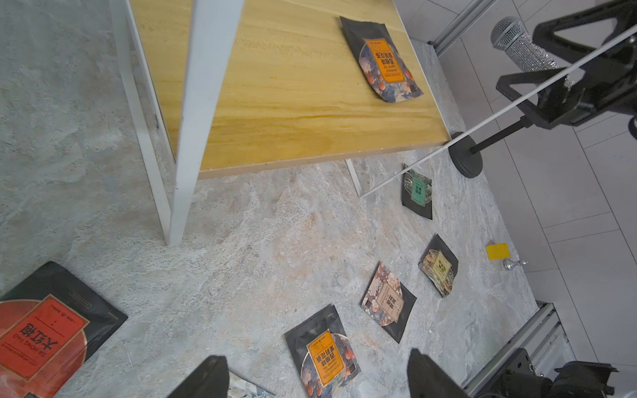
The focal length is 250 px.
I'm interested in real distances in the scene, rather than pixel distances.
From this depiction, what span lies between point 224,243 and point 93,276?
11.9 centimetres

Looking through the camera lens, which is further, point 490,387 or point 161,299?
point 490,387

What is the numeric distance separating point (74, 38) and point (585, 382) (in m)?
0.771

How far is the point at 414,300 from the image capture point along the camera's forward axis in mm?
403

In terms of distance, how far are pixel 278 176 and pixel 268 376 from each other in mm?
232

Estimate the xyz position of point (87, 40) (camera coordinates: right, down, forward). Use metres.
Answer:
(-0.259, -0.166, 0.299)

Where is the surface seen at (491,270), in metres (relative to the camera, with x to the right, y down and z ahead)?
(0.376, 0.147, 0.536)

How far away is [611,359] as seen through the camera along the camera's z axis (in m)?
0.544

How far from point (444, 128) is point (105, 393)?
1.346 feet

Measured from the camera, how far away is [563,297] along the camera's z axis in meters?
0.601

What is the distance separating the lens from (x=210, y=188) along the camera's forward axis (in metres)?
0.307

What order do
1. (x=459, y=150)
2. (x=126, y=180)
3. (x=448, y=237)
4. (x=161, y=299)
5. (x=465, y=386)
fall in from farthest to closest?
(x=459, y=150)
(x=448, y=237)
(x=465, y=386)
(x=126, y=180)
(x=161, y=299)

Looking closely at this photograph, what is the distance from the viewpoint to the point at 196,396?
0.067m

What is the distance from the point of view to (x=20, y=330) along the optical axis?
195 millimetres

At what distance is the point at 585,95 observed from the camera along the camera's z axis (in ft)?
1.021

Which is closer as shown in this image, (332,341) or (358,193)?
(332,341)

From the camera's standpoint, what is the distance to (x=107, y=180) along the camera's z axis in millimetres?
261

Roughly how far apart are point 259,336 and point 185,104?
0.257 metres

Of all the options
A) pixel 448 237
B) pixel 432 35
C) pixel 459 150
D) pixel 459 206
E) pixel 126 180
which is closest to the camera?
pixel 126 180

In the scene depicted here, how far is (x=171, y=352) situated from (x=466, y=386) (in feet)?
1.480

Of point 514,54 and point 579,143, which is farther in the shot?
point 579,143

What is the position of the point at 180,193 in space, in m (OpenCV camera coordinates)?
(-0.084, -0.002, 0.154)

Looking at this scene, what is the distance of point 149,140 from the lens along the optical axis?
29.1 cm
